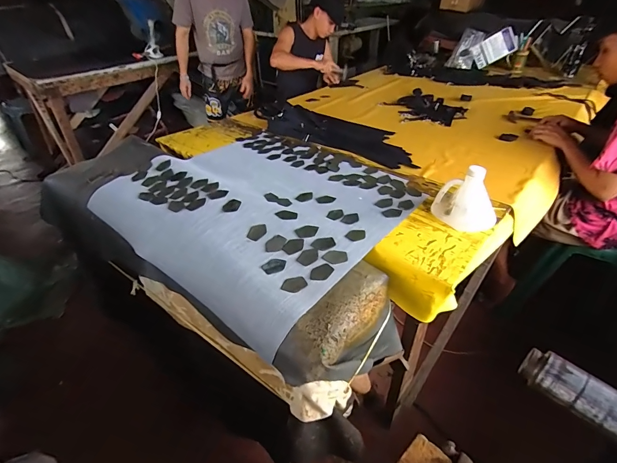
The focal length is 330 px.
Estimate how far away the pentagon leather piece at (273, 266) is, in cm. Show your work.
Edges: (261, 268), (286, 262)
True size ≈ 5.7 cm
Apparent size = √((286 - 261)² + (268 - 262)²) = 26 px
Depth = focal length × true size / apparent size = 330 × 5.7 / 26 = 72.3 cm
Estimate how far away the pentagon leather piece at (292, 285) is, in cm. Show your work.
Edges: (280, 288), (307, 283)
True size ≈ 5.8 cm
Apparent size = √((307 - 280)² + (288 - 283)²) = 27 px
Depth = focal length × true size / apparent size = 330 × 5.8 / 27 = 70.9 cm
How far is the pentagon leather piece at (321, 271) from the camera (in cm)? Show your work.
Edges: (309, 278), (333, 268)
True size ≈ 5.6 cm
Apparent size = √((333 - 309)² + (278 - 268)²) = 26 px
Depth = focal length × true size / apparent size = 330 × 5.6 / 26 = 71.1 cm
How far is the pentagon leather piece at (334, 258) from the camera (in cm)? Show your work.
Edges: (321, 256), (347, 258)
True size ≈ 5.9 cm
Apparent size = √((347 - 321)² + (258 - 256)²) = 26 px
Depth = focal length × true size / apparent size = 330 × 5.9 / 26 = 74.9 cm
